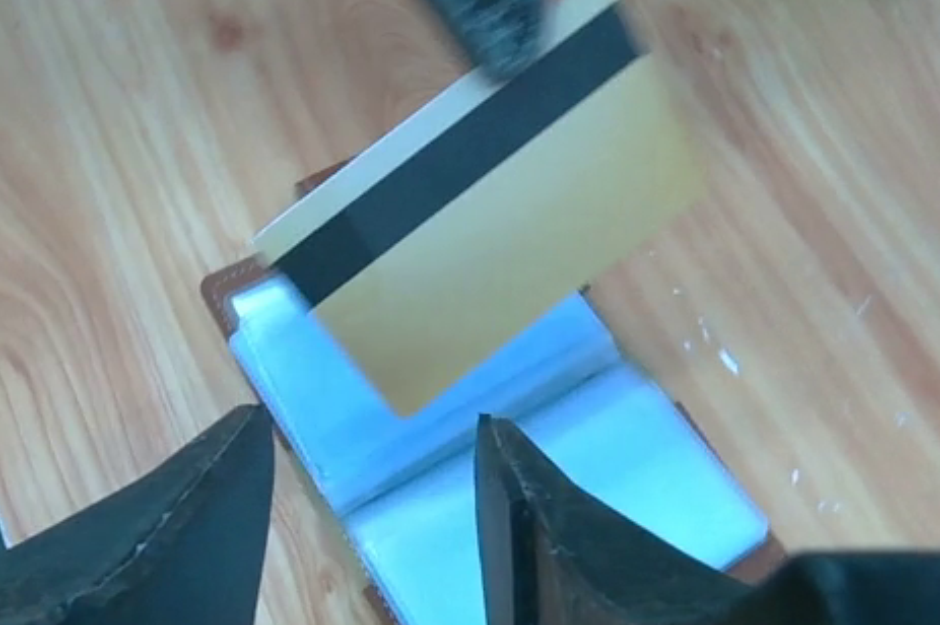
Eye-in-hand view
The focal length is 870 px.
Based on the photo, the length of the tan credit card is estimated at 82 millimeters.
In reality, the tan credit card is 47 millimeters wide.
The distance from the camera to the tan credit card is 170 millimeters.
